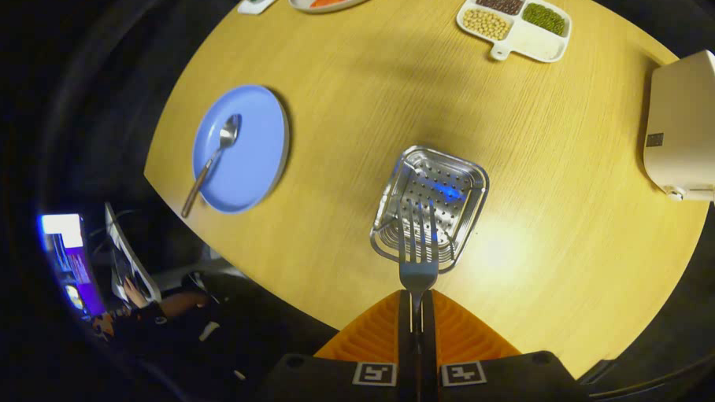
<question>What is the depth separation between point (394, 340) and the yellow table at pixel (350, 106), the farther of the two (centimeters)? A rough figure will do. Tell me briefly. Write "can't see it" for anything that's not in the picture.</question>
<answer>22 centimeters farther.</answer>
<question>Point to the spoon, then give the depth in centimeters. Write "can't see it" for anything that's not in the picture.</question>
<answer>(211, 162), 38 centimeters</answer>
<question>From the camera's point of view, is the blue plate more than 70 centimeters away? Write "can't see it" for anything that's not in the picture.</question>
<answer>nope</answer>
